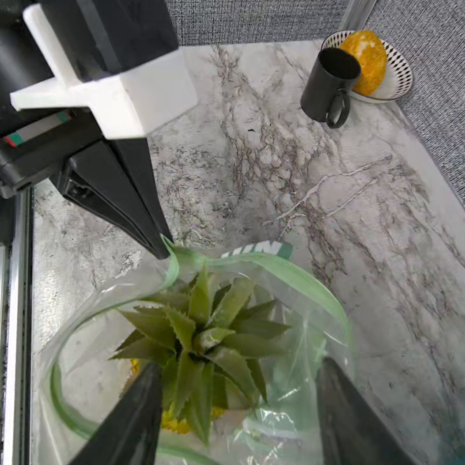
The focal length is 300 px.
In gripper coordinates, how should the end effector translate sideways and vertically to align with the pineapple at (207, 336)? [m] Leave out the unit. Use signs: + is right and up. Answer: -0.021, -0.048
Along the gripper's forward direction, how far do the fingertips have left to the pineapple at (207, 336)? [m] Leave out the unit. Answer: 0.059
